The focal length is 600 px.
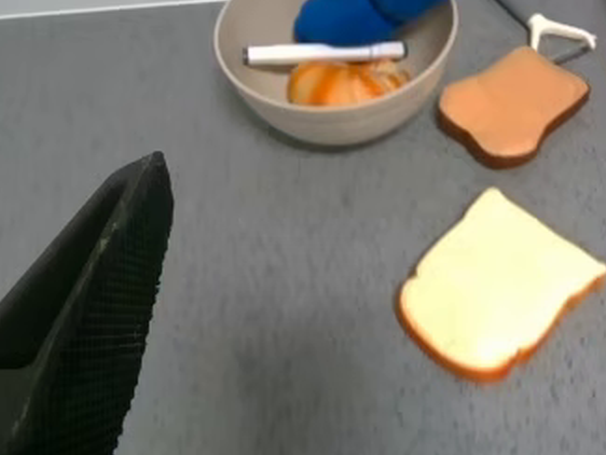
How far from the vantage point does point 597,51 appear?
1.789 ft

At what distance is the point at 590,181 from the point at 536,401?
190 millimetres

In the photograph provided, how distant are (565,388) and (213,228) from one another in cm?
29.6

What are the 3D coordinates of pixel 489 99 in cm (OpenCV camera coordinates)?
(16.1, -11.0, 50.3)

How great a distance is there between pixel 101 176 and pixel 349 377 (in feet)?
0.97

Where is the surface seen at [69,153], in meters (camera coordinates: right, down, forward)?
(-0.218, -0.070, 0.579)

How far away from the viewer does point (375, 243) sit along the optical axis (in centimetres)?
48.0

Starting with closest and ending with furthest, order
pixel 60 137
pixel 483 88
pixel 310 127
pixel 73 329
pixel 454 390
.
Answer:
pixel 73 329
pixel 454 390
pixel 310 127
pixel 483 88
pixel 60 137

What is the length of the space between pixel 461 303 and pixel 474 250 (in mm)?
43

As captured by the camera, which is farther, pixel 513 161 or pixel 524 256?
pixel 513 161

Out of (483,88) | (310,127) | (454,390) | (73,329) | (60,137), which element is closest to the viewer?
(73,329)

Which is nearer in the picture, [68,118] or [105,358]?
[105,358]

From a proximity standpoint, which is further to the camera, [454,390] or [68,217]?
[68,217]

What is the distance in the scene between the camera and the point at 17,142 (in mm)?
597

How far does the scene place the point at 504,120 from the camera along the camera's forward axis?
491 millimetres

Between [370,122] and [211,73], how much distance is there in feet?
0.71

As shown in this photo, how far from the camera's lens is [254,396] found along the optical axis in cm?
43.4

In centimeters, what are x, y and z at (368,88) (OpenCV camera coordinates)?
(5.5, -11.6, 49.4)

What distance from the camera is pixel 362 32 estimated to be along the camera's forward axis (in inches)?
20.37

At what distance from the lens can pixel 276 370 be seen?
0.44 metres

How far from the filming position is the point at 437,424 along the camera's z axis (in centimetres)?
40.4

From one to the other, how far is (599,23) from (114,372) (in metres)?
0.61

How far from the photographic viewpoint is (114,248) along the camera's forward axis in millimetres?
93
